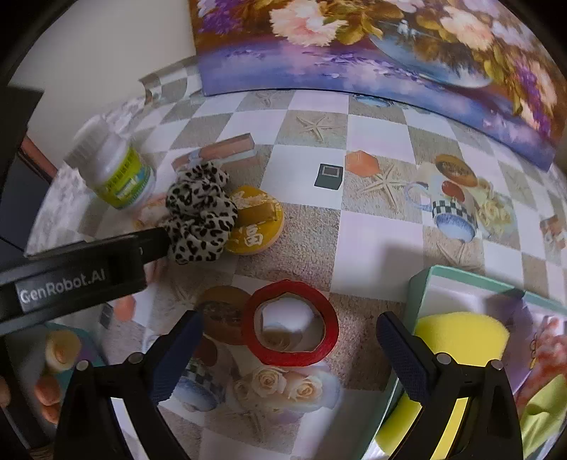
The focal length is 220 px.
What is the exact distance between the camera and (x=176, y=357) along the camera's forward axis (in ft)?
0.243

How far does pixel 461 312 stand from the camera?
0.091 meters

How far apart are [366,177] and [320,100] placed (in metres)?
0.127

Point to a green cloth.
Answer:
(542, 403)

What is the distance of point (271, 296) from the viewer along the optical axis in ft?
0.418

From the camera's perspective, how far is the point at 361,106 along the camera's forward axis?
0.653 ft

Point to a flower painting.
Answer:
[372,46]

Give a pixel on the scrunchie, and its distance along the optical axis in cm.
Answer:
[200, 216], 12.7 cm

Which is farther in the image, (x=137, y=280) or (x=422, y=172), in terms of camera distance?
(x=422, y=172)

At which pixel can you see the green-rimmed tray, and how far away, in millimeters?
(425, 283), 99 millimeters

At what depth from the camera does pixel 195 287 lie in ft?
0.493

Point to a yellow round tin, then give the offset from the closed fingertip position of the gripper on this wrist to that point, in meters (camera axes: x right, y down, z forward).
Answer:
(255, 221), offset (-0.022, -0.055, 0.013)

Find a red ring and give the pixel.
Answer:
[291, 324]

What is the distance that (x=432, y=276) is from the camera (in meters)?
0.120

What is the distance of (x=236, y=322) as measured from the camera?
138 millimetres

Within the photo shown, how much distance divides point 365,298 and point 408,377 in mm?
69

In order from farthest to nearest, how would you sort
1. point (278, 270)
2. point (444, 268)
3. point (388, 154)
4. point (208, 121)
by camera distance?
point (208, 121), point (388, 154), point (278, 270), point (444, 268)

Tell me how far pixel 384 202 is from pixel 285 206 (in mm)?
77

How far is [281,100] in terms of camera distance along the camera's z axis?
21.8cm

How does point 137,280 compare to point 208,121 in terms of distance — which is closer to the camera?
point 137,280

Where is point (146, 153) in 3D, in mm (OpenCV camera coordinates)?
(-185, -127, 221)

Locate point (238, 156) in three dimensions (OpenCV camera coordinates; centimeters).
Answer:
(-4.6, -8.8, 19.0)

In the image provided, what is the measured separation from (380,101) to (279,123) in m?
0.131
